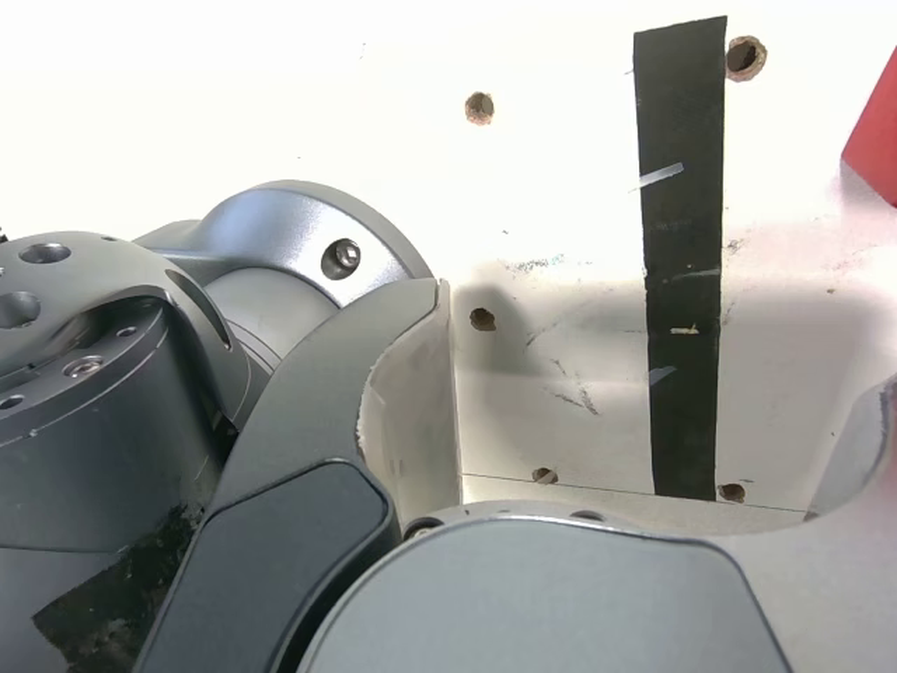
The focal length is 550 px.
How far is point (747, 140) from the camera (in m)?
0.133
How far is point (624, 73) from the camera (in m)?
0.135
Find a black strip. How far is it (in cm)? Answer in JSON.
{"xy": [683, 253], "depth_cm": 15.2}
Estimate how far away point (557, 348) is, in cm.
18.3
